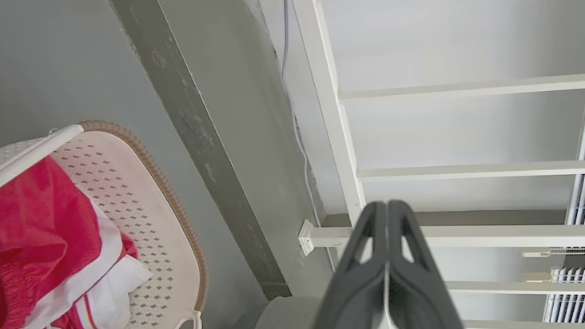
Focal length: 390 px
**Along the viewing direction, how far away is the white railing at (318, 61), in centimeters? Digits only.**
73.6

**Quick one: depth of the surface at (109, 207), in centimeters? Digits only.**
54.2

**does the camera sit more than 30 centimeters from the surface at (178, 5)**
Yes

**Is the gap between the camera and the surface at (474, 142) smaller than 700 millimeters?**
No

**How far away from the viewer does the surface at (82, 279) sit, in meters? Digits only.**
0.478

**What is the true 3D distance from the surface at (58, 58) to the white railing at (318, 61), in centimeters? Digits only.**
38.7

